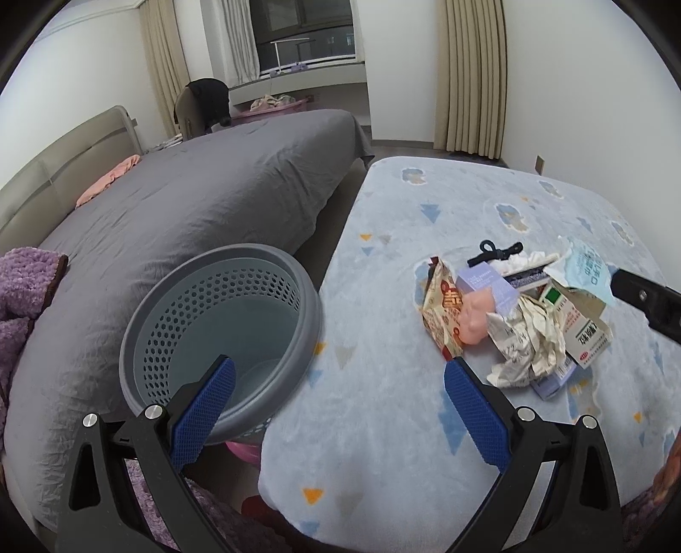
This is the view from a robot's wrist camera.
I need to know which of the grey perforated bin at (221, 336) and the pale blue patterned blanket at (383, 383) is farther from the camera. the grey perforated bin
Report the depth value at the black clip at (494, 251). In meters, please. ~0.270 m
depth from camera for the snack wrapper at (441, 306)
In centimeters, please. ~23.8 cm
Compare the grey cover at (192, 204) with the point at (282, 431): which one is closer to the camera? the point at (282, 431)
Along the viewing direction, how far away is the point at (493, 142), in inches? ~58.2 in
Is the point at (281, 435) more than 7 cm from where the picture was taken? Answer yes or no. yes
